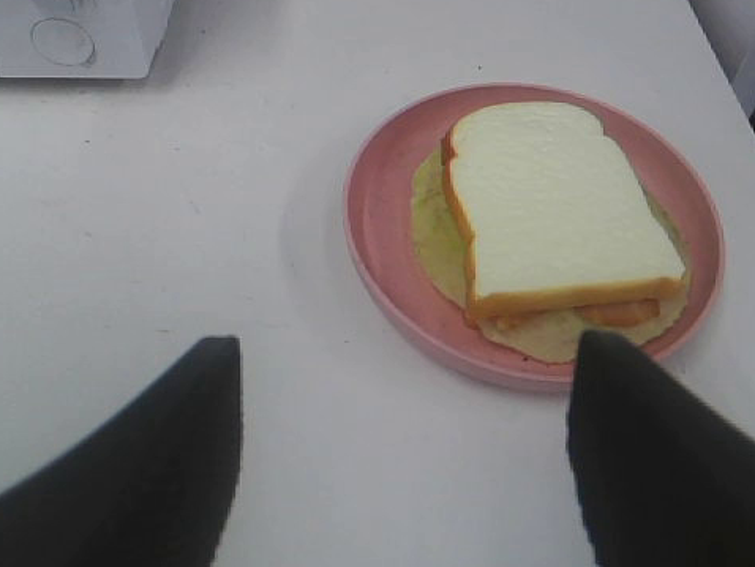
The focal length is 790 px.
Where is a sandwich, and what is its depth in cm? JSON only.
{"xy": [542, 236], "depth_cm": 39.4}
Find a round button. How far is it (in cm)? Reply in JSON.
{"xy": [62, 41], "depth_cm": 48.6}
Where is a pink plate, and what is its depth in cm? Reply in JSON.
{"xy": [378, 188], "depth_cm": 45.8}
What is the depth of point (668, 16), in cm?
61.9
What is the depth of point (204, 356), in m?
0.106
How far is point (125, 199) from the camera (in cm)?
46.3
